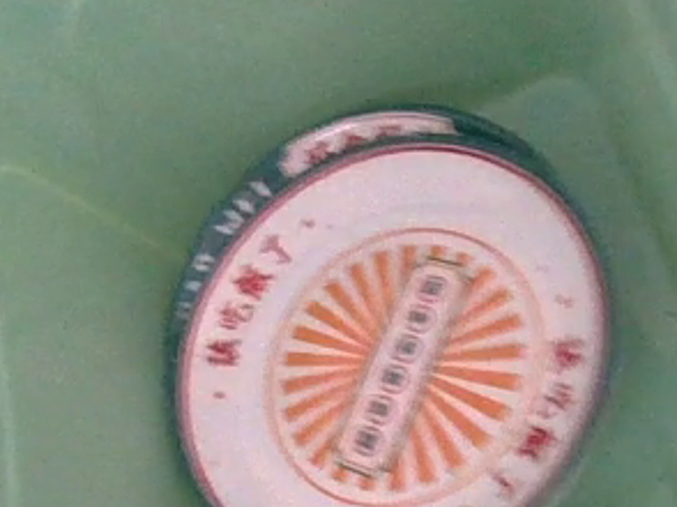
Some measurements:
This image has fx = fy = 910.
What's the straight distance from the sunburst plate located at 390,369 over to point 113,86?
6.3 in

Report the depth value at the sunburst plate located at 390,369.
13.5 in

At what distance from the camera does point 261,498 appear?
13.5 in

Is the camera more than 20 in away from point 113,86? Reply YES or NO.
NO

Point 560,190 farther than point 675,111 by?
2.0 in

